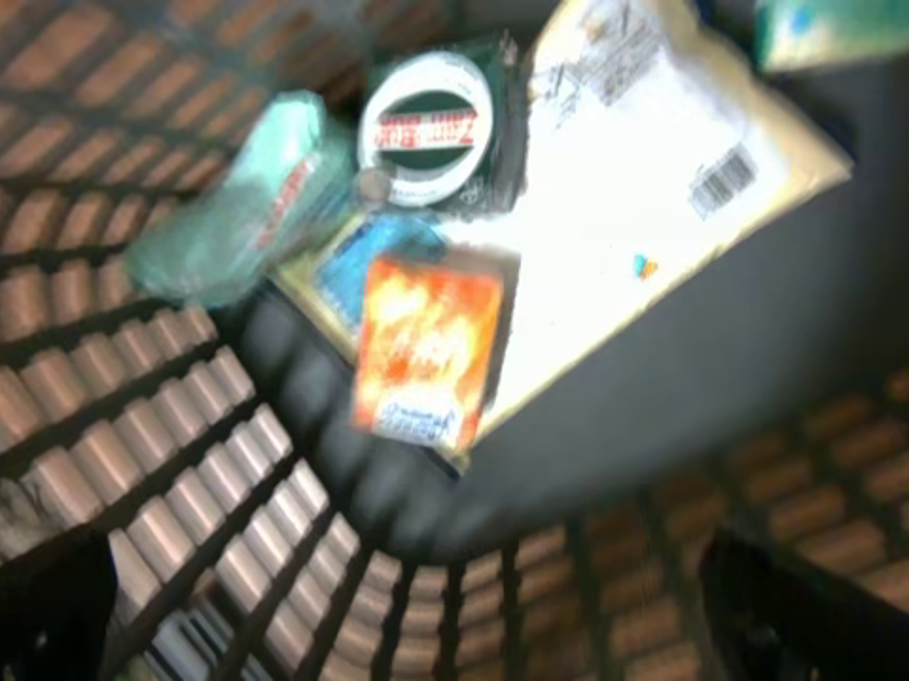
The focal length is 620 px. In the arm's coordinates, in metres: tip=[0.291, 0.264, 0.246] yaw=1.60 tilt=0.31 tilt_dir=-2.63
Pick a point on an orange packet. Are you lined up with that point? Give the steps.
Orange packet: pixel (427, 350)
Going straight down, the gripper lands at: (457, 354)
Gap right in the image ~ -0.013 m
Gap up in the image ~ 0.001 m
Image right, in the arm's axes = (cos(yaw), sin(yaw)) = (cos(1.60), sin(1.60)) = (-0.029, 1.000)
Image up, in the arm's axes = (-sin(yaw), cos(yaw)) = (-1.000, -0.029)
Move = gap right * image right + gap up * image up = -0.013 * (-0.029, 1.000) + 0.001 * (-1.000, -0.029) = (-0.001, -0.013) m
Goal = tip + move = (0.291, 0.264) + (-0.001, -0.013) = (0.290, 0.251) m
Length of the move = sqrt((-0.001)**2 + (-0.013)**2) = 0.013 m
Lined up (within 0.02 m)? 0.013 < 0.02, so yes
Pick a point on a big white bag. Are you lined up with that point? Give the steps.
Big white bag: pixel (646, 209)
Going straight down, the gripper lands at: (457, 354)
Gap right in the image ~ 0.072 m
Gap up in the image ~ 0.059 m
Image right, in the arm's axes = (cos(yaw), sin(yaw)) = (cos(1.60), sin(1.60)) = (-0.029, 1.000)
Image up, in the arm's axes = (-sin(yaw), cos(yaw)) = (-1.000, -0.029)
Move = gap right * image right + gap up * image up = 0.072 * (-0.029, 1.000) + 0.059 * (-1.000, -0.029) = (-0.061, 0.070) m
Goal = tip + move = (0.291, 0.264) + (-0.061, 0.070) = (0.230, 0.334) m
Length of the move = sqrt((-0.061)**2 + 0.070**2) = 0.093 m
Lined up (within 0.02 m)? 0.093 >= 0.02, so no
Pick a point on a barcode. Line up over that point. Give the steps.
Barcode: pixel (724, 180)
Going straight down, the gripper lands at: (457, 354)
Gap right in the image ~ 0.100 m
Gap up in the image ~ 0.070 m
Image right, in the arm's axes = (cos(yaw), sin(yaw)) = (cos(1.60), sin(1.60)) = (-0.029, 1.000)
Image up, in the arm's axes = (-sin(yaw), cos(yaw)) = (-1.000, -0.029)
Move = gap right * image right + gap up * image up = 0.100 * (-0.029, 1.000) + 0.070 * (-1.000, -0.029) = (-0.073, 0.098) m
Goal = tip + move = (0.291, 0.264) + (-0.073, 0.098) = (0.218, 0.362) m
Length of the move = sqrt((-0.073)**2 + 0.098**2) = 0.122 m
Lined up before moving (within 0.02 m)? 0.122 >= 0.02, so no
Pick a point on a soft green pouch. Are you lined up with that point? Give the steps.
Soft green pouch: pixel (237, 199)
Going straight down, the gripper lands at: (457, 354)
Gap right in the image ~ -0.094 m
Gap up in the image ~ 0.061 m
Image right, in the arm's axes = (cos(yaw), sin(yaw)) = (cos(1.60), sin(1.60)) = (-0.029, 1.000)
Image up, in the arm's axes = (-sin(yaw), cos(yaw)) = (-1.000, -0.029)
Move = gap right * image right + gap up * image up = -0.094 * (-0.029, 1.000) + 0.061 * (-1.000, -0.029) = (-0.058, -0.096) m
Goal = tip + move = (0.291, 0.264) + (-0.058, -0.096) = (0.233, 0.168) m
Length of the move = sqrt((-0.058)**2 + (-0.096)**2) = 0.112 m
Lined up (within 0.02 m)? 0.112 >= 0.02, so no
